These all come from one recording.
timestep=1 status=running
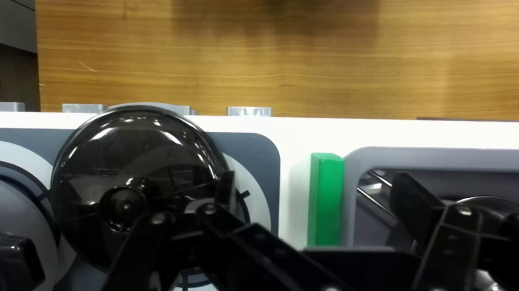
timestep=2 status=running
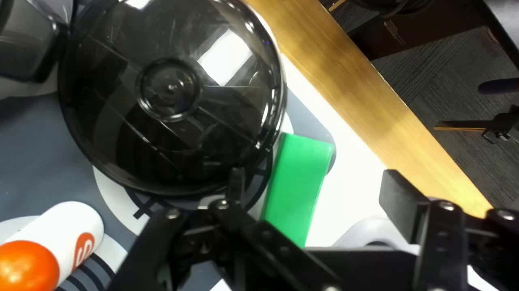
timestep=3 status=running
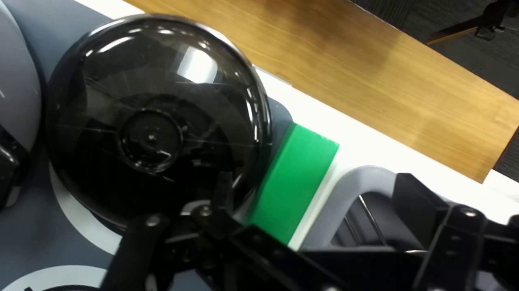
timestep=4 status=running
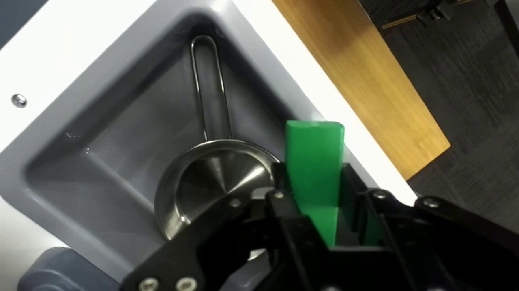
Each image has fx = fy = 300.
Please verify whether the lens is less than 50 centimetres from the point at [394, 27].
No.
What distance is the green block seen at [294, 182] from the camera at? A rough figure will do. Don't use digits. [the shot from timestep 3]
Seventeen centimetres.
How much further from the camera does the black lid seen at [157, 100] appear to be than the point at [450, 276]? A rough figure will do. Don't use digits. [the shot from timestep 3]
Eight centimetres.
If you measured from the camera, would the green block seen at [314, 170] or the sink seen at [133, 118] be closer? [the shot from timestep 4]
The green block.
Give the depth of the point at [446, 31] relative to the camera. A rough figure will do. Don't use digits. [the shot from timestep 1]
Sixty-nine centimetres.
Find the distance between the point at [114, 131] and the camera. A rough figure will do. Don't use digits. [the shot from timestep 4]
Twenty-five centimetres.
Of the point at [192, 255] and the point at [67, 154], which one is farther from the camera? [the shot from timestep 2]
The point at [67, 154].
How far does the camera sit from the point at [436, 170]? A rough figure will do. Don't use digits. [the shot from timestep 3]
Nineteen centimetres.
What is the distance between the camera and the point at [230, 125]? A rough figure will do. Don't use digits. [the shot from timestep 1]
Twenty centimetres.
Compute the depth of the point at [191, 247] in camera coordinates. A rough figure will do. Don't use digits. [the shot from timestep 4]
Nine centimetres.
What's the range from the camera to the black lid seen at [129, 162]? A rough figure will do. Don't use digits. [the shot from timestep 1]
Nineteen centimetres.
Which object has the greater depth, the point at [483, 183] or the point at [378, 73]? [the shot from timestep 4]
The point at [483, 183].
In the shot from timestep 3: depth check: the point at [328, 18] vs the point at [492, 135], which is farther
The point at [492, 135].
